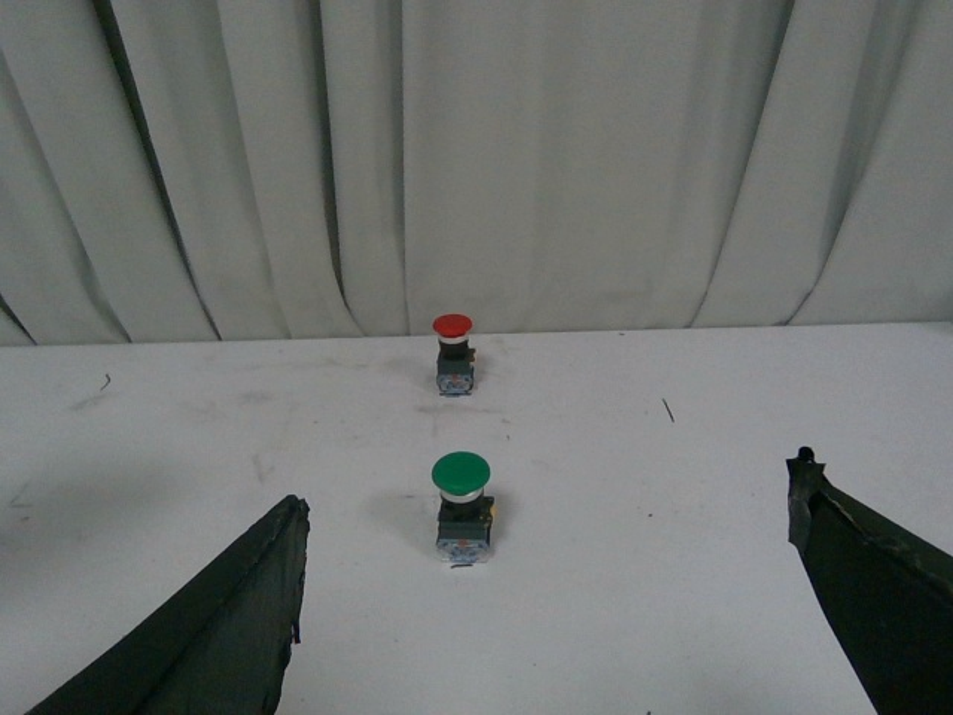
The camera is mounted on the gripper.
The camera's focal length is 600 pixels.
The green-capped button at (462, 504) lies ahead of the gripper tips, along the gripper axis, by 215 millimeters.
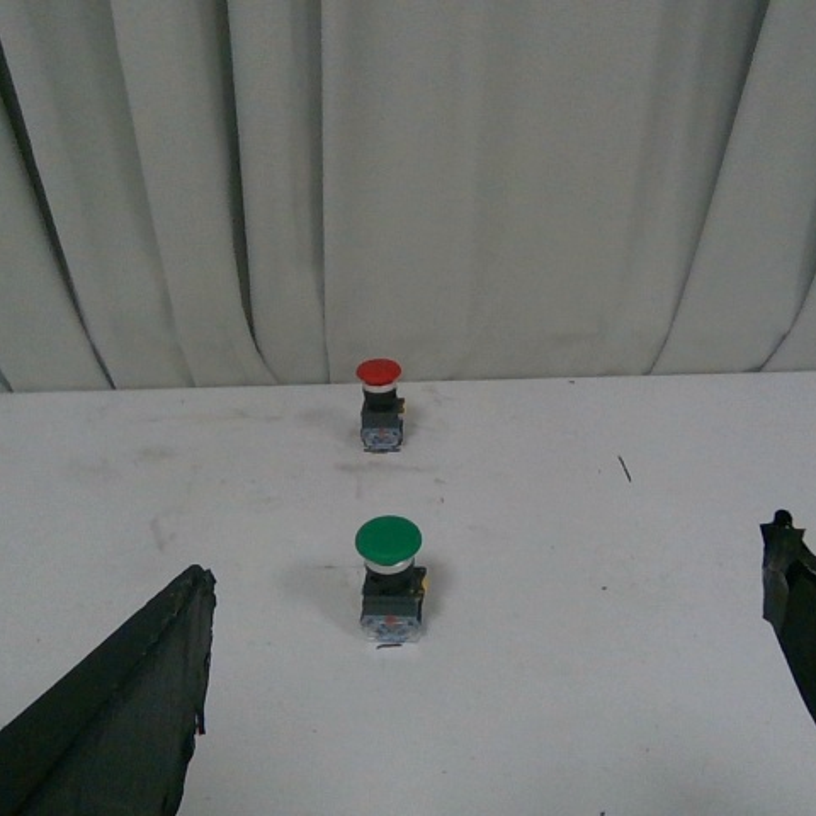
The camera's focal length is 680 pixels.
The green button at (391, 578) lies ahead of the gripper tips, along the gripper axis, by 215 millimeters.
